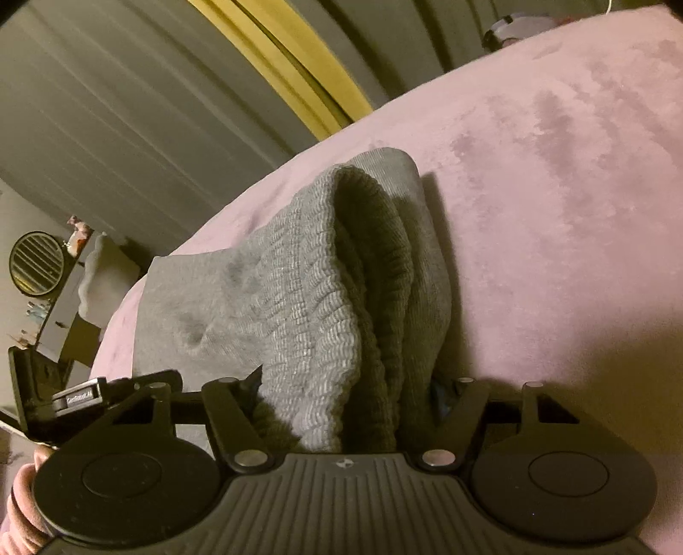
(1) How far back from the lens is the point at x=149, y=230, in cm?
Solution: 145.9 centimeters
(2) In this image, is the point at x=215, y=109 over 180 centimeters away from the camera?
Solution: No
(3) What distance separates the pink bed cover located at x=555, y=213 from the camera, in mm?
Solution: 157 millimeters
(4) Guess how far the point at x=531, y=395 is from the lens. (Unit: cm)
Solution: 8.1 centimeters
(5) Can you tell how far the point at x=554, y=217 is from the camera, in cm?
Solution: 15.7 centimeters
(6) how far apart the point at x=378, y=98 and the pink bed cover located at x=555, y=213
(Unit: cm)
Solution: 106.9 centimeters
